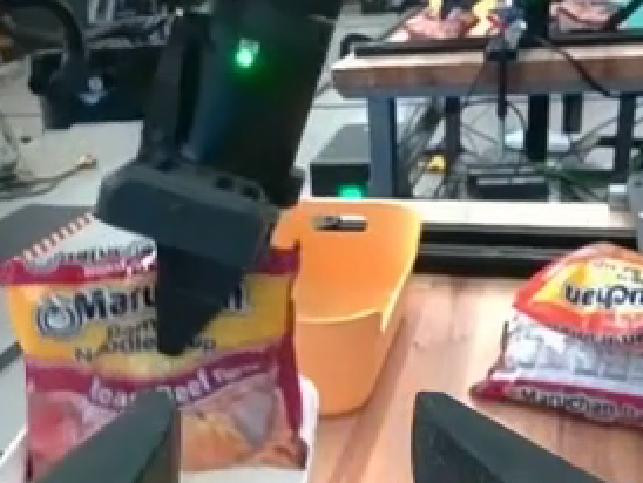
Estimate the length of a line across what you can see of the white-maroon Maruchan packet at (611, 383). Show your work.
Actual size ≈ 4.5 cm
Edge pixels: (605, 423), (618, 349)
Size in pixels = √((618 - 605)² + (423 - 349)²) = 75 px
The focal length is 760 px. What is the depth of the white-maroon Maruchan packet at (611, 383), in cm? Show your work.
Distance from the camera = focal length · actual size / size in pixels = 760 · 4.5 / 75 = 45.6 cm
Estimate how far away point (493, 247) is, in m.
0.677
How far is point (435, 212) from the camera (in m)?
0.771
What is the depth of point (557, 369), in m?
0.465
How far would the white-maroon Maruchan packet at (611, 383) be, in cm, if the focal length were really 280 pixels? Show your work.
Distance from the camera = focal length · actual size / size in pixels = 280 · 4.5 / 75 = 16.8 cm
